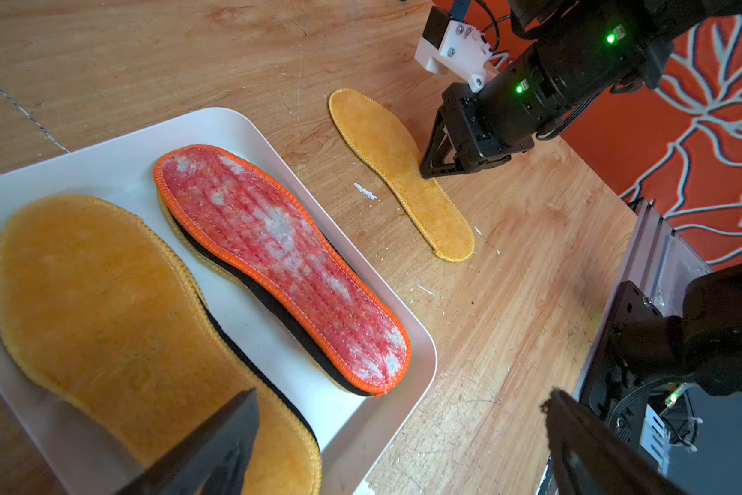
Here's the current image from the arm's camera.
Counting only the direction the gripper points, the amber insole @ (x=109, y=333) is ahead of the jaw tips by 5.7 cm.
In the gripper's frame, the white tray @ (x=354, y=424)'s up/down displacement from the approach line is 12.3 cm down.
To be level with the mottled red-white insole @ (x=237, y=211), the gripper must still advance 14.2 cm.
